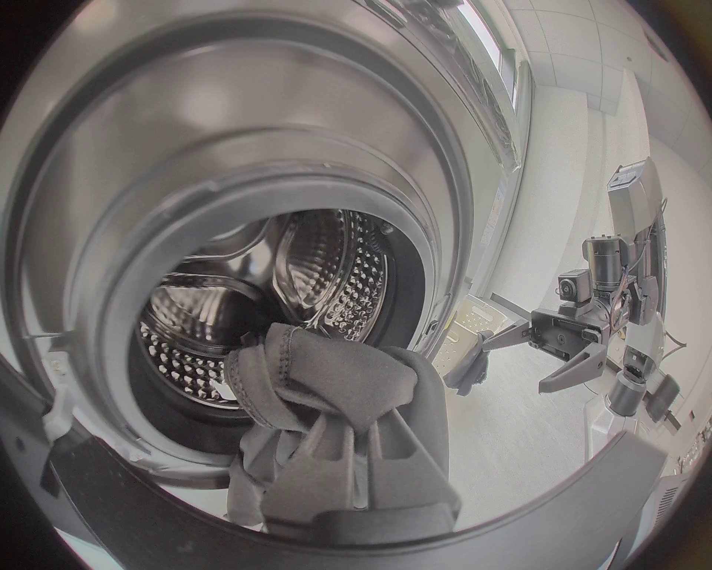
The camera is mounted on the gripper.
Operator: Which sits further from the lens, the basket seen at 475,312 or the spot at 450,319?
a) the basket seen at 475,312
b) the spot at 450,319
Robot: a
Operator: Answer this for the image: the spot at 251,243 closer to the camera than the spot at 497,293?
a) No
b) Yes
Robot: b
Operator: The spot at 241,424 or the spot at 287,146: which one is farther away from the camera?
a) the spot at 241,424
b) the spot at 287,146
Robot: a
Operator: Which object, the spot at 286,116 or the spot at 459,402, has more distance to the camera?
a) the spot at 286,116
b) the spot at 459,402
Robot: b
